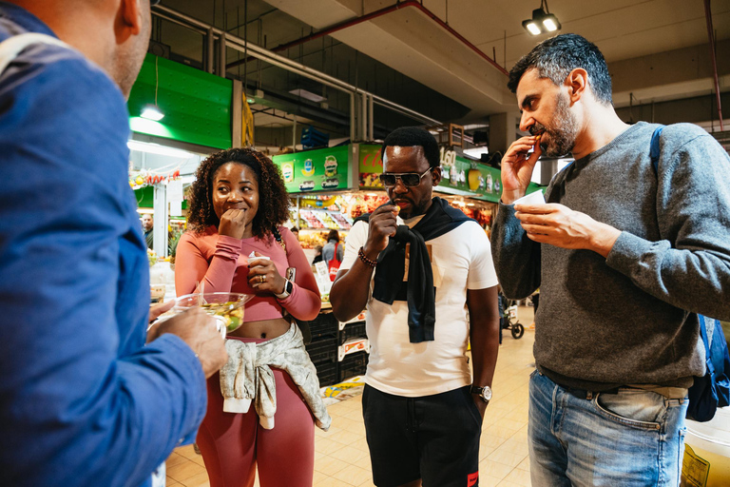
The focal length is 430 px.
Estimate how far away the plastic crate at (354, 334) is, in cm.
510.9
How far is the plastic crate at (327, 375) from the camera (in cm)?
489.1
